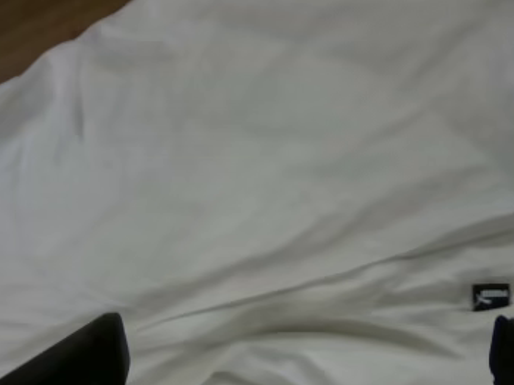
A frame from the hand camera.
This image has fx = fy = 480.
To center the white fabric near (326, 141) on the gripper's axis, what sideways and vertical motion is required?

2 mm to the right, 22 mm down

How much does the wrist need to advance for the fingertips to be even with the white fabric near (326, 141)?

about 158 mm

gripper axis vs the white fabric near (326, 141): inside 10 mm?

nope

